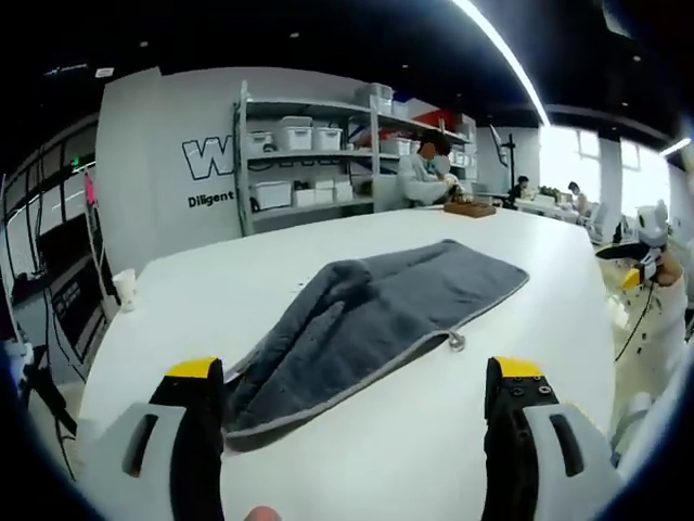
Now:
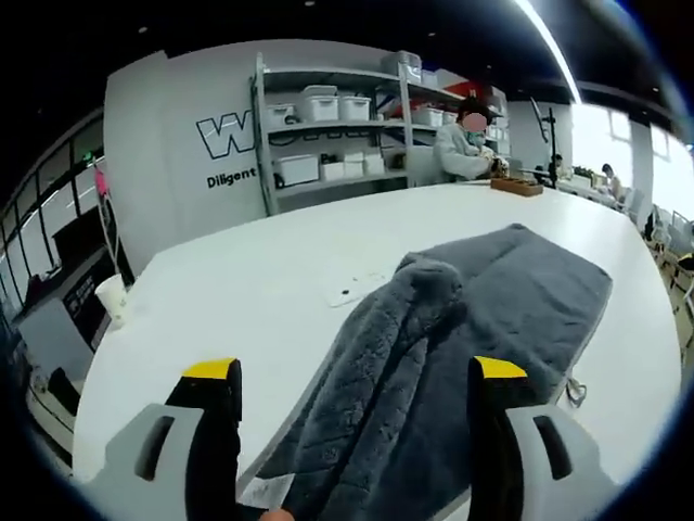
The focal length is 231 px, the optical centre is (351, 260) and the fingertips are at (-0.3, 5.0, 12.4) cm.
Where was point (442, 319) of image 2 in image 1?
[355, 291]
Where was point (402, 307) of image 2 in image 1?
[325, 284]
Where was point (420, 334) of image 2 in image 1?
[336, 299]
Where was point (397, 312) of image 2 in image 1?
[321, 286]
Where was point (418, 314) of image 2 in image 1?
[336, 287]
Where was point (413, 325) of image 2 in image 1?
[332, 293]
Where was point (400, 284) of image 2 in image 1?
[327, 270]
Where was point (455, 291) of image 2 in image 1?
[364, 275]
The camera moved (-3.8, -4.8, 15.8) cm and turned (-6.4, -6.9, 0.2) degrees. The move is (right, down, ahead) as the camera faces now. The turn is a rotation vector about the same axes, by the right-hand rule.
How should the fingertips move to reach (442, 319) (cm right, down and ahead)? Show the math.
Match in image 1: (355, 291)
Lens distortion: too large to triangulate
Depth by eye ≈ 20.9 cm
Right of the camera ≈ 9.0 cm
Down from the camera ≈ 5.8 cm
From the fingertips = (right, down, depth) - fingertips = (9.0, 5.8, 20.9) - (-0.3, 5.0, 12.4) = (9.3, 0.8, 8.5) cm
Between the fingers? no
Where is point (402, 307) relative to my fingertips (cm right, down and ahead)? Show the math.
Match in image 1: (325, 284)
Lens distortion: small
Corrected for the turn = (325, 284) rotated by (6.4, 6.9, -0.2) degrees = (353, 258)
Disparity in x = 353 - 402 = -49 px
Pixels from centre = 353 - 351 = 2 px
Depth = (focal length × move right - pixels from centre × move ahead) / disparity = (231 × (-3.8) - 2 × 15.8) / (-49) = (-877.8 - 31.6) / (-49) = -909.4 / (-49) = 18.6 cm
Right of the camera ≈ 4.3 cm
Down from the camera ≈ 3.9 cm
From the fingertips = (right, down, depth) - fingertips = (4.3, 3.9, 18.6) - (-0.3, 5.0, 12.4) = (4.6, -1.1, 6.2) cm
Between the fingers? no
